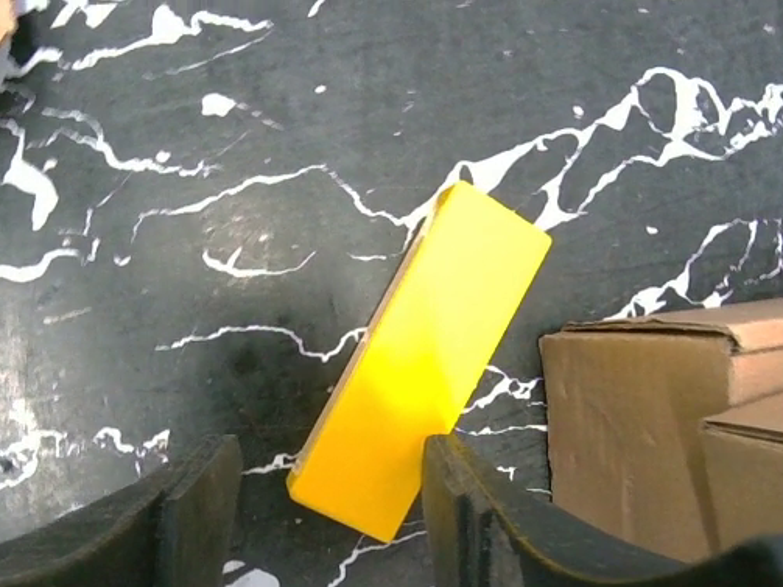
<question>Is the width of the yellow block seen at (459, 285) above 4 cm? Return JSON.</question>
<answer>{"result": false}</answer>
